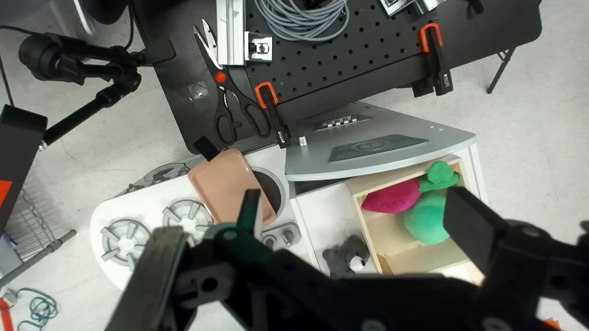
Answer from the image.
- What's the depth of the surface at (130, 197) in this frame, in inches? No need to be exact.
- 35 in.
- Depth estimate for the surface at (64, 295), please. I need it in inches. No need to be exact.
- 59 in.
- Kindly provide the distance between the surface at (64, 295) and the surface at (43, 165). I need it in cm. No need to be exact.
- 60 cm.
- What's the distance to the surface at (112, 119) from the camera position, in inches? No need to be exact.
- 52 in.
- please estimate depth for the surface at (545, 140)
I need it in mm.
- 1281 mm.
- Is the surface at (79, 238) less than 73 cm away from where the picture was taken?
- No.
